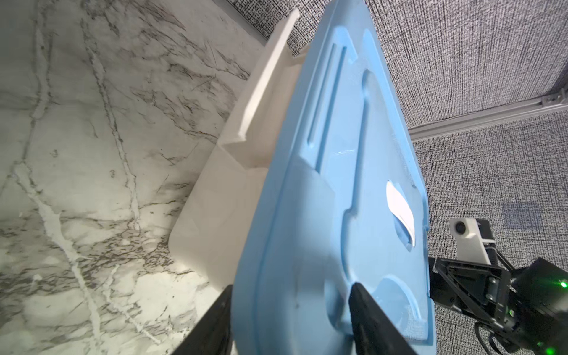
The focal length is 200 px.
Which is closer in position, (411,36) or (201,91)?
(201,91)

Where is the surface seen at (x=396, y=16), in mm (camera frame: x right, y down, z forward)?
(179, -268, 343)

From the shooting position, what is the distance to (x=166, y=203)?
19.8cm

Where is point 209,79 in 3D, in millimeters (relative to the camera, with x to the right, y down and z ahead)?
(-104, -121, 249)

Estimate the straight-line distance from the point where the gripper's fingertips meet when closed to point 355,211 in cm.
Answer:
6.0

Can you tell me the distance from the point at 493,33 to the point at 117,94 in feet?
1.919

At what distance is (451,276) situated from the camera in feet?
0.870

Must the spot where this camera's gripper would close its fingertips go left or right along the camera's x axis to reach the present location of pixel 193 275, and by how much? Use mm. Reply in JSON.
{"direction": "left", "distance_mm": 104}

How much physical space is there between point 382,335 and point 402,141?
225 mm

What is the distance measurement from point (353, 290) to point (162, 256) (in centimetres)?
18.6

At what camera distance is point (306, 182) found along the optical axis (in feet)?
0.285

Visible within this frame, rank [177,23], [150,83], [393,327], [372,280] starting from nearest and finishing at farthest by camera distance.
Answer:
[393,327], [372,280], [150,83], [177,23]

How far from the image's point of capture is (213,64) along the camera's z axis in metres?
0.255

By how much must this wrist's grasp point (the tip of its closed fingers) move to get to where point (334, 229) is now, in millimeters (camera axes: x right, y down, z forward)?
(22, -28, 8)

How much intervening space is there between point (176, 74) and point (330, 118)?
0.655ft

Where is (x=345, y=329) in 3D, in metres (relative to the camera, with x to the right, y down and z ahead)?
(0.024, 0.062, 0.090)

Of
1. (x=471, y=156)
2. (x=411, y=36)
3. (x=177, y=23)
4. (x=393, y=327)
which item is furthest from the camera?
(x=471, y=156)

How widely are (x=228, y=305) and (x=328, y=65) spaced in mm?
125

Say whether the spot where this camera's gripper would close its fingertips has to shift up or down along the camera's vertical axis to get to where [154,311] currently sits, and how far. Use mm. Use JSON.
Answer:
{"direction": "down", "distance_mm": 60}

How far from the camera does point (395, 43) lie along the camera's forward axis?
39.3 cm

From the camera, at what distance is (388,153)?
19.1cm

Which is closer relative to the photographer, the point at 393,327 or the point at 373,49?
the point at 393,327

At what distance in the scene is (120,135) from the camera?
177mm

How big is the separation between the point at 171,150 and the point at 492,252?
18.07 inches

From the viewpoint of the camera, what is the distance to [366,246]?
0.129 metres

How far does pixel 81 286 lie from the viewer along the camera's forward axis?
0.149 m

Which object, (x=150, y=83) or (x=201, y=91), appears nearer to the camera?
(x=150, y=83)
